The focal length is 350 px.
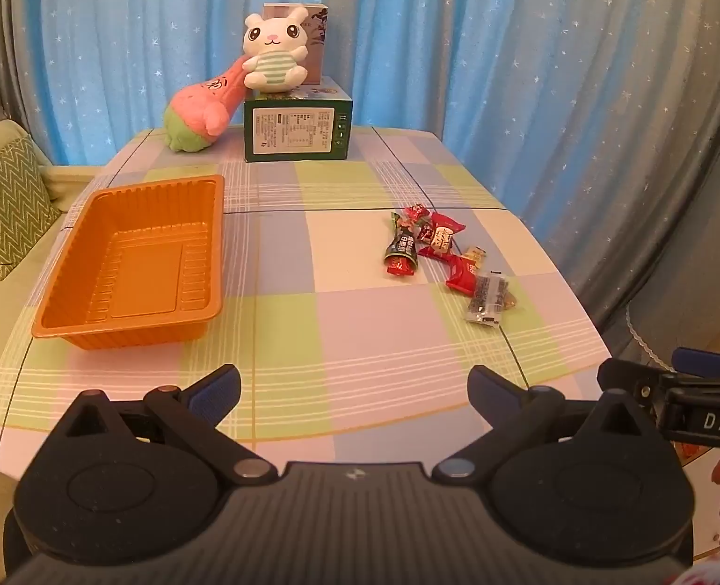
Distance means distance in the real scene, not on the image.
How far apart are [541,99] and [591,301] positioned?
3.184ft

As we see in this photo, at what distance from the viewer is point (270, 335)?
36.6 centimetres

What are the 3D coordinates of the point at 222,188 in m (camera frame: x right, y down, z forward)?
(-0.188, -0.143, 0.439)

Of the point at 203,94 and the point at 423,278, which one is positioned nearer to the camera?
the point at 423,278

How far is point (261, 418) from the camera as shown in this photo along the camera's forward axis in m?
0.300

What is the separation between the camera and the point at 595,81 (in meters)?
0.723

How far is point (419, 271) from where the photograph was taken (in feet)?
1.541

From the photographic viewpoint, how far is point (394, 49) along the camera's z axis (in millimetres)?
808

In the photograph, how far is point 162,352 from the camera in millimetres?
326

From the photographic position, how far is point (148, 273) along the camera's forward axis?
396 millimetres

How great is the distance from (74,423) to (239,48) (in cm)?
105.9

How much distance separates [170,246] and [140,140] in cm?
48.3

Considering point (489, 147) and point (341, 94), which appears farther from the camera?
point (489, 147)

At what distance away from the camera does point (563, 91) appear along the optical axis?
785 millimetres

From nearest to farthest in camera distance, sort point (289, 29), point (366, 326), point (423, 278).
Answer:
point (366, 326) < point (423, 278) < point (289, 29)

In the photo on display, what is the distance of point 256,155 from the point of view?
62.3 cm

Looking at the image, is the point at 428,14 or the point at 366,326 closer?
the point at 366,326

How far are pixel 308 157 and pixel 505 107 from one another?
24.51 inches

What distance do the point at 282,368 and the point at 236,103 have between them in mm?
606

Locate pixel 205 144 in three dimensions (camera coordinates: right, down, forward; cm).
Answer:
(-32.4, -30.9, 63.3)

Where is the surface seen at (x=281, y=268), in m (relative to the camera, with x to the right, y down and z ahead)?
(-0.101, -0.031, 0.441)

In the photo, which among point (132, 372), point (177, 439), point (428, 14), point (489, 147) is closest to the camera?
point (177, 439)

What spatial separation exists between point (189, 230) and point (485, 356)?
0.436m
